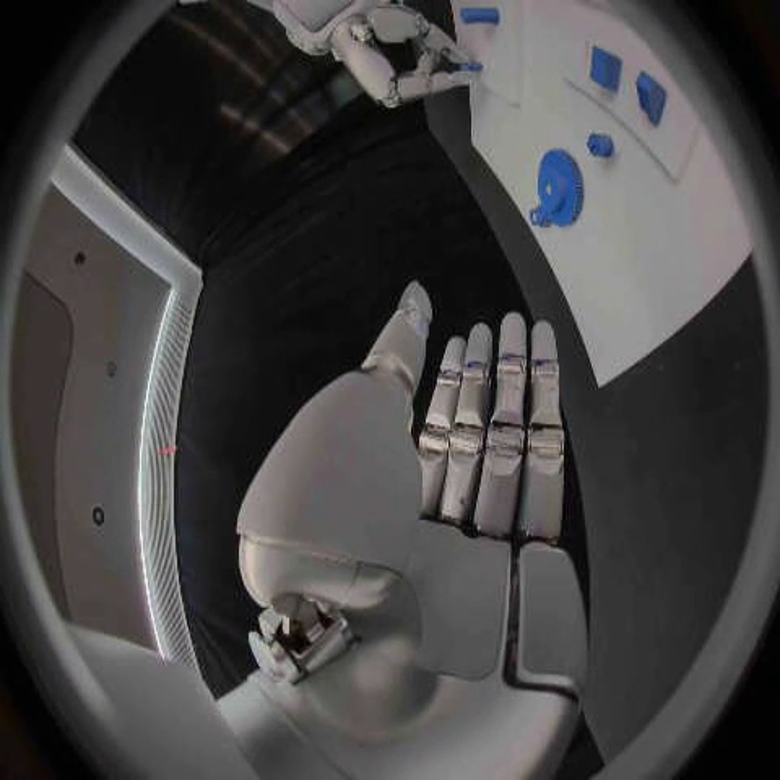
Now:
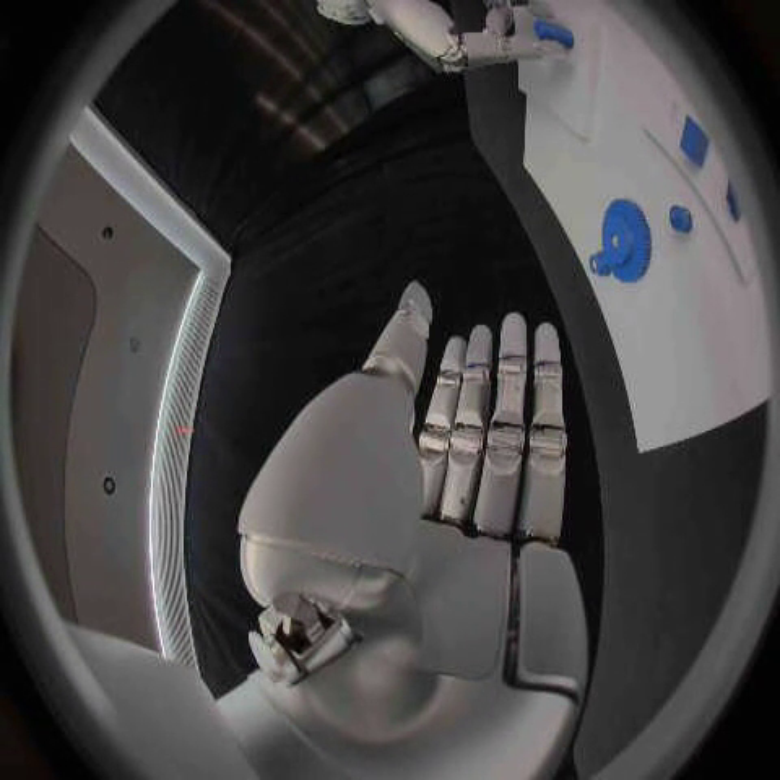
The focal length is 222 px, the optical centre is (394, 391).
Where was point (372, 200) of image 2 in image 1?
[338, 198]
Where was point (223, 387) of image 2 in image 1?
[202, 401]
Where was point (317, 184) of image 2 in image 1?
[283, 188]
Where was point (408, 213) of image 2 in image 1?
[373, 207]
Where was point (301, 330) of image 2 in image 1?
[275, 333]
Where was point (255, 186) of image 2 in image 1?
[223, 196]
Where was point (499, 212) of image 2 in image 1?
[461, 196]
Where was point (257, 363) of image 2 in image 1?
[234, 371]
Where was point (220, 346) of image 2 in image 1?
[196, 361]
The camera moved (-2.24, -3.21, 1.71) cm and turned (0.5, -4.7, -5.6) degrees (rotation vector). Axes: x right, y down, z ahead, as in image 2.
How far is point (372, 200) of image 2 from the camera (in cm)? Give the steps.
Same point in image 1: (338, 198)
Lens distortion: too large to triangulate
Depth by eye ~ 94.3 cm
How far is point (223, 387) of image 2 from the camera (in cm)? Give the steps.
Same point in image 1: (202, 401)
Lens distortion: too large to triangulate
Depth by eye ~ 121.1 cm
